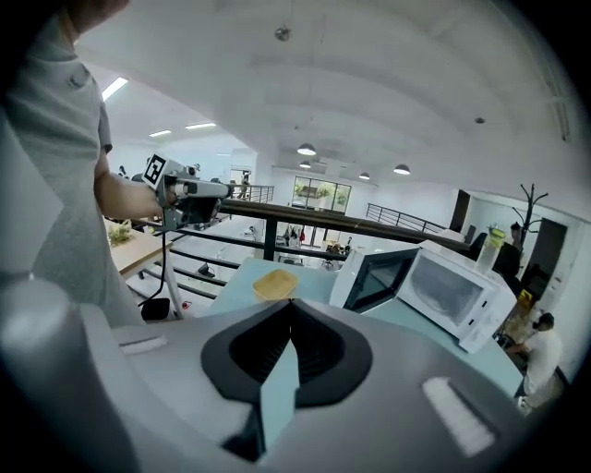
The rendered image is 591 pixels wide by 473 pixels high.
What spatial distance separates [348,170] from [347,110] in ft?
12.88

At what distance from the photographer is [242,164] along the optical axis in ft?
16.94

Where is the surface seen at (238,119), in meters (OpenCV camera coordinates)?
(-1.242, -2.620, 2.659)

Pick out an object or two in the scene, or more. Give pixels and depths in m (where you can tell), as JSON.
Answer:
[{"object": "yellow container", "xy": [276, 285], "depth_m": 0.537}, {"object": "white microwave", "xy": [452, 297]}]

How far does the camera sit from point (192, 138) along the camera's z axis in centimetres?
441.4

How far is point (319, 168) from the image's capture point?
6.92 m

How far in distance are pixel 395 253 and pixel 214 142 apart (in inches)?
252.79

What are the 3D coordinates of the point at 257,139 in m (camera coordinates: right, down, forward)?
(-1.117, -2.959, 4.009)

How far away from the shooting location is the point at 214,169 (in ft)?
16.03

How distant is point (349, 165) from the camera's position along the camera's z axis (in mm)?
6481

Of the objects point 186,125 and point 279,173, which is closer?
point 186,125

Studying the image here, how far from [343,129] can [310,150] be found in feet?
6.05

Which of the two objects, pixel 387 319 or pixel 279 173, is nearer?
pixel 387 319

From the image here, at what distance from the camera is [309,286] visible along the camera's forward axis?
1.847ft

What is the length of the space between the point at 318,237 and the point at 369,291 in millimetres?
8316

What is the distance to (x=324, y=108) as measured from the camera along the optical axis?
312.3cm

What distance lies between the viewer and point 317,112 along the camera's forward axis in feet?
10.98
